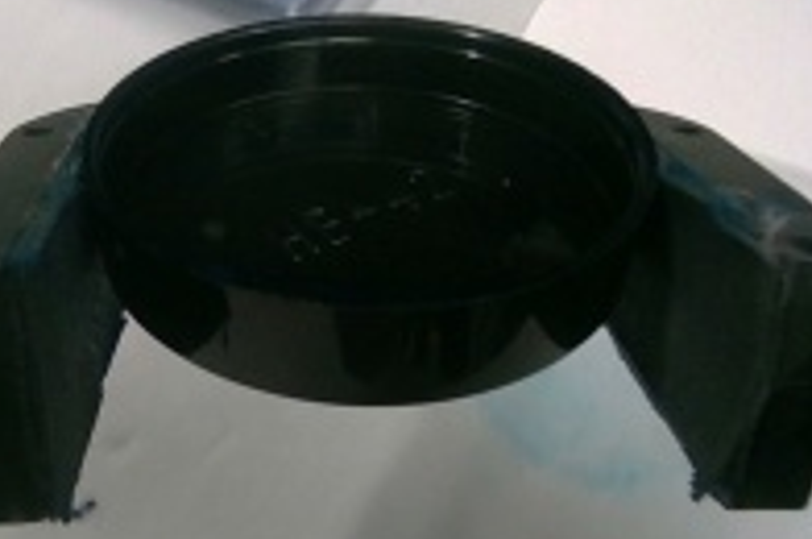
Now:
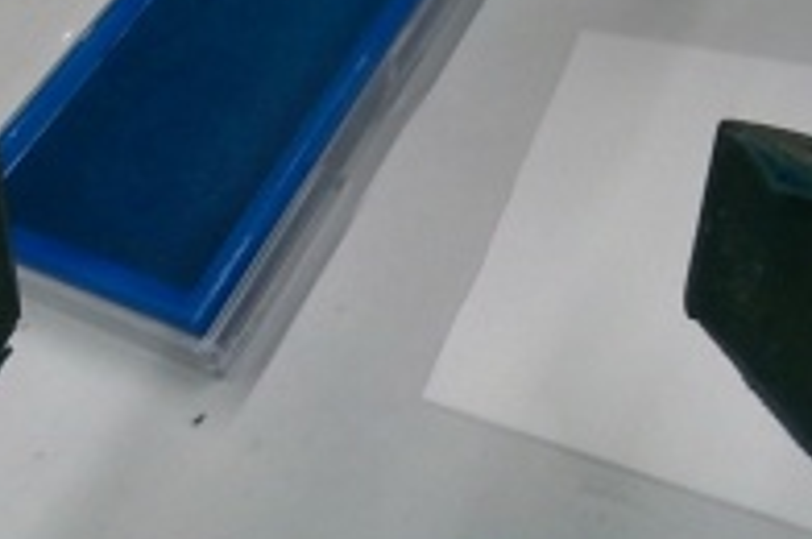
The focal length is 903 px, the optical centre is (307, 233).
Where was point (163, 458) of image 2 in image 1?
hidden
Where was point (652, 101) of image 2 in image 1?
out of view
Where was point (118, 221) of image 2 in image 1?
out of view
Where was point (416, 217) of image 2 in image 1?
out of view
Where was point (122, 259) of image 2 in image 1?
out of view
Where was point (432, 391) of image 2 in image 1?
hidden
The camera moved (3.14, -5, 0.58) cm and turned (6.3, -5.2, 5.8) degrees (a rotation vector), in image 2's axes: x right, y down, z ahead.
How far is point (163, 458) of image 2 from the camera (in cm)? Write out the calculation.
Same point in image 1: hidden, so can't triangulate
Depth ≈ 18.4 cm
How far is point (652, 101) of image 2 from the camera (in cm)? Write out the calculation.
Same point in image 1: out of view, so can't triangulate
Depth ≈ 20.6 cm
